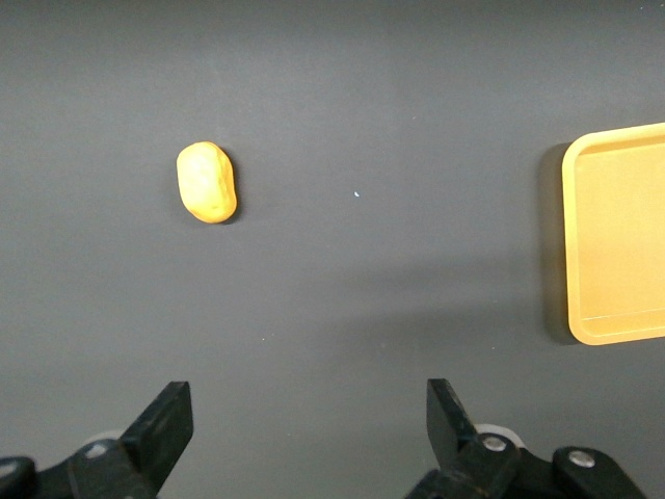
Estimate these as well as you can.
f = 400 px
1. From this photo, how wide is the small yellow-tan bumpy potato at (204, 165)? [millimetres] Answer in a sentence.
The true width of the small yellow-tan bumpy potato at (204, 165) is 61 millimetres.
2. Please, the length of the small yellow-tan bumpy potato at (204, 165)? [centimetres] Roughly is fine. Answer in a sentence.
The longest measurement of the small yellow-tan bumpy potato at (204, 165) is around 9 centimetres.
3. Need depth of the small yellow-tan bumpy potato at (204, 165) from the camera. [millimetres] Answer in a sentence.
The camera is separated from the small yellow-tan bumpy potato at (204, 165) by 449 millimetres.
